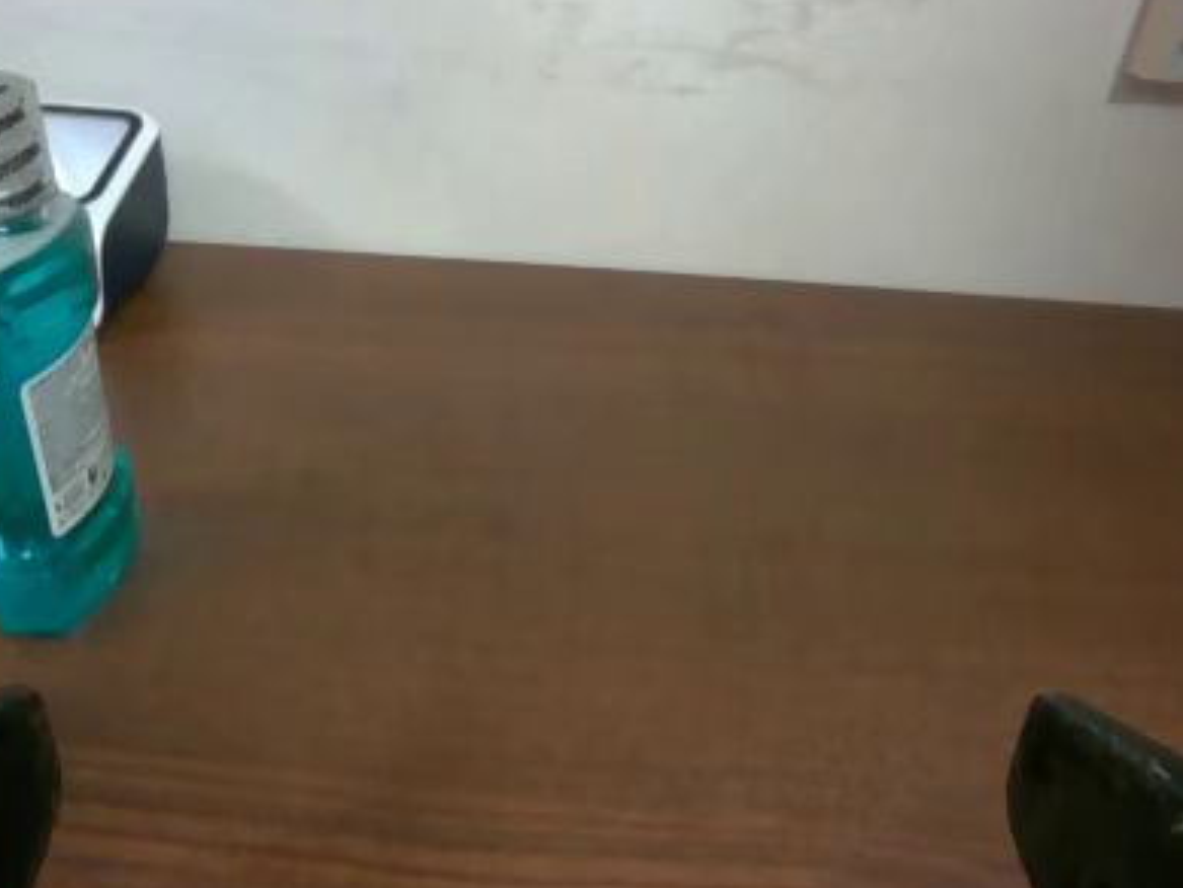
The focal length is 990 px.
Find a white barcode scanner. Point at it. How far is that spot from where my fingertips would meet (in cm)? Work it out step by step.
Where the fingertips would meet: at (527, 741), depth ≈ 9.5 cm
White barcode scanner: at (101, 138), depth ≈ 53.8 cm
Ahead = object depth - fingertip depth = 53.8 - 9.5 = 44.3 cm
Right of the fingertips ≈ -23.4 cm
Down from the fingertips ≈ -16.7 cm
Straight-line distance = √(ahead² + right² + down²) = √(44.3² + (-23.4)² + (-16.7)²) = 52.8 cm
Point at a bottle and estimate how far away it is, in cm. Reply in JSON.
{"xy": [7, 287], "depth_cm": 27.1}
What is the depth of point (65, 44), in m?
0.577
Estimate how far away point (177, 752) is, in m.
0.292
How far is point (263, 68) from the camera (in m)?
0.581
